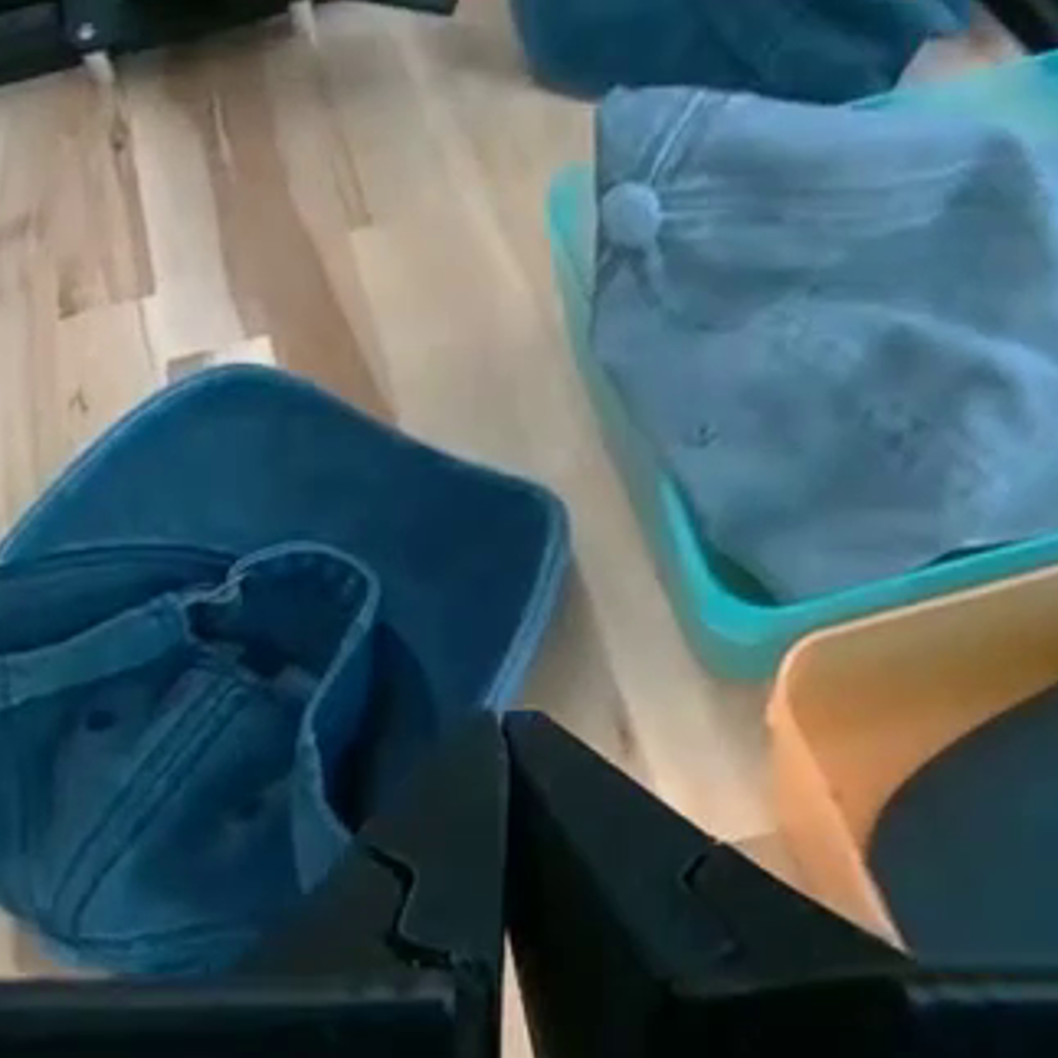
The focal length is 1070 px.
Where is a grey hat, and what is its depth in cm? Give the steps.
Location: (918, 306)
Edges: (957, 551), (972, 116)
Size in the image = sqrt((972 - 957)^2 + (551 - 116)^2) = 435 px
Real size ≈ 12.0 cm
Depth = focal length * real size / size in the image = 1070 * 12.0 / 435 = 29.5 cm
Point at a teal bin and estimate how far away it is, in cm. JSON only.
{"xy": [755, 601], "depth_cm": 31.3}
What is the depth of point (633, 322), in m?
0.29
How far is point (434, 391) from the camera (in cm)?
42.0
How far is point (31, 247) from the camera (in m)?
0.49
